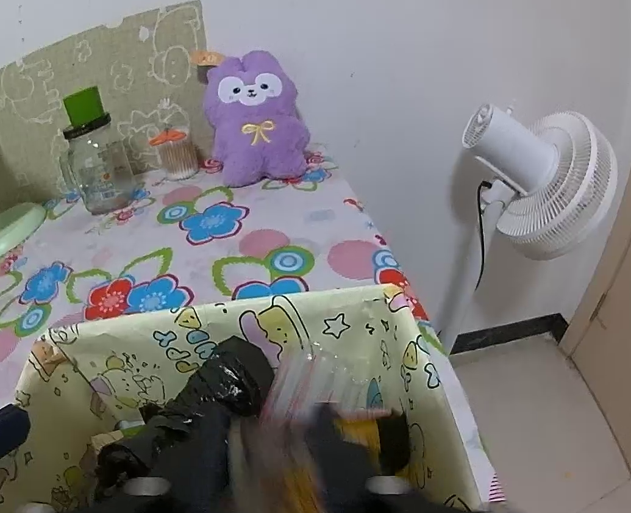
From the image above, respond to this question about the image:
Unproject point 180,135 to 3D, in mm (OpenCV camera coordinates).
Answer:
(-188, -181, 500)

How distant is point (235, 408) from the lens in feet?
0.503

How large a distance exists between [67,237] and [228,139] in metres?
0.265

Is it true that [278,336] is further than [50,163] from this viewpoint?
No

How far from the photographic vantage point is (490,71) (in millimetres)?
621

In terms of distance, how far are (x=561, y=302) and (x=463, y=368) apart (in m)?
0.442

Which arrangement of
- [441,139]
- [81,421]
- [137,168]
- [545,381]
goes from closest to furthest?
[81,421] → [137,168] → [441,139] → [545,381]

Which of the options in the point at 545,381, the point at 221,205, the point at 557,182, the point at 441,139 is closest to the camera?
the point at 221,205

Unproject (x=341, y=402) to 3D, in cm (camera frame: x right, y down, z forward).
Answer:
(1.3, 6.7, 16.4)

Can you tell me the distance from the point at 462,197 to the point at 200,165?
544 mm

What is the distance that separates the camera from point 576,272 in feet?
3.314

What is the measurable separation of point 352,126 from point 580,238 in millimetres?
428

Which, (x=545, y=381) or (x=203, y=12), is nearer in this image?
(x=203, y=12)

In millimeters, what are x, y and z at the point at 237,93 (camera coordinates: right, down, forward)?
(-102, -234, 490)

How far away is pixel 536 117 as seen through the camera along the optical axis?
0.689 meters

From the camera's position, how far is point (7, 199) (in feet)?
1.802

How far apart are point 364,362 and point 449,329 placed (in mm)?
709

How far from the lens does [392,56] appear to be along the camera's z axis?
58.6 cm

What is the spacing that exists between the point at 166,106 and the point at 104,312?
39.4 centimetres

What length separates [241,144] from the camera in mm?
487

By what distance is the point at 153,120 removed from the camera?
565 mm

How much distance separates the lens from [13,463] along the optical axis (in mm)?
107
